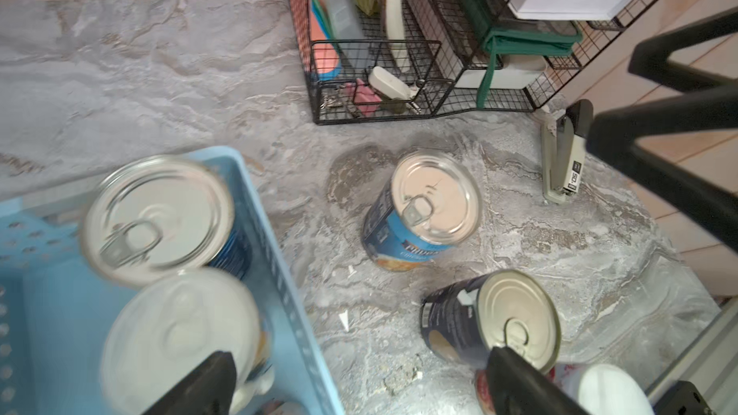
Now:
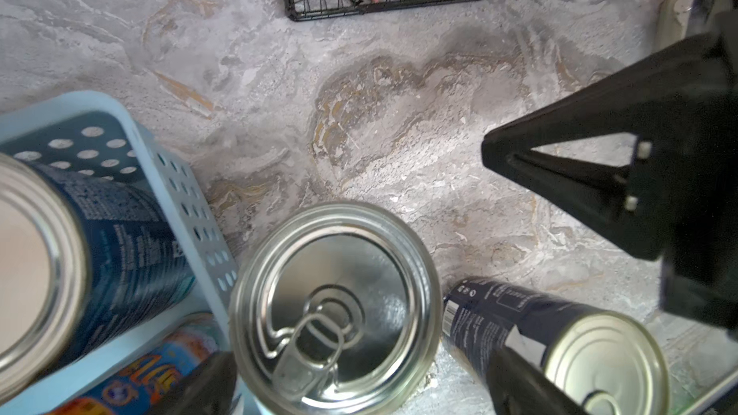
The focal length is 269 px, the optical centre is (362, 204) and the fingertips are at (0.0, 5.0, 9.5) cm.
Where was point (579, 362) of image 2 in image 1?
[499, 301]
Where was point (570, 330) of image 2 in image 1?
[490, 279]
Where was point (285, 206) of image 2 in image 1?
[307, 233]
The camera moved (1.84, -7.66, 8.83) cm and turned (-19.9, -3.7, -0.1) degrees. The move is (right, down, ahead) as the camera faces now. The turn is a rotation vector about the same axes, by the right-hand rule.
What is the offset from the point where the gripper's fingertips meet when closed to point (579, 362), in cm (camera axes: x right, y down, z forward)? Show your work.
In image 1: (499, 301)
Lens distortion: small
Corrected for the turn = (499, 301) rotated by (19.9, 3.7, 0.1) degrees = (512, 205)
Parallax in y = 205 - 362 = -157 px
Pixels from centre = 205 - 204 = 1 px
Depth = (focal length * move down - pixels from centre * move ahead) / parallax = (269 * (-7.66) - 1 * 8.83) / (-157) = (-2060.54 - 8.83) / (-157) = -2069.37 / (-157) = 13.2 cm
Right of the camera: about 10.7 cm
Down from the camera: about 7.3 cm
From the fingertips = (right, down, depth) - fingertips = (10.7, 7.3, 13.2) - (0.0, 5.0, 9.5) = (10.7, 2.3, 3.7) cm
Would the fingertips close on that exact spot? no
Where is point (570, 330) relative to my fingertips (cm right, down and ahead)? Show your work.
In image 1: (490, 279)
Lens distortion: small
Corrected for the turn = (490, 279) rotated by (19.9, 3.7, 0.1) degrees = (507, 185)
Parallax in y = 185 - 330 = -145 px
Pixels from centre = 185 - 204 = -19 px
Depth = (focal length * move down - pixels from centre * move ahead) / parallax = (269 * (-7.66) - (-19) * 8.83) / (-145) = (-2060.54 - (-167.77)) / (-145) = -1892.77 / (-145) = 13.1 cm
Right of the camera: about 10.2 cm
Down from the camera: about 5.7 cm
From the fingertips = (right, down, depth) - fingertips = (10.2, 5.7, 13.1) - (0.0, 5.0, 9.5) = (10.2, 0.7, 3.6) cm
Would the fingertips close on that exact spot? no
